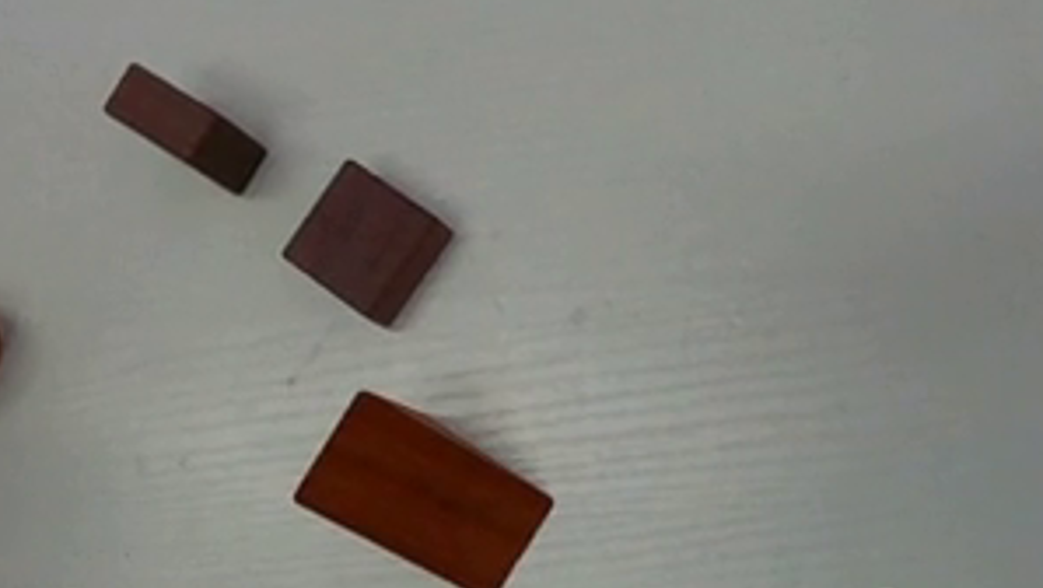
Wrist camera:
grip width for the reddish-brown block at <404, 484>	2.9 centimetres
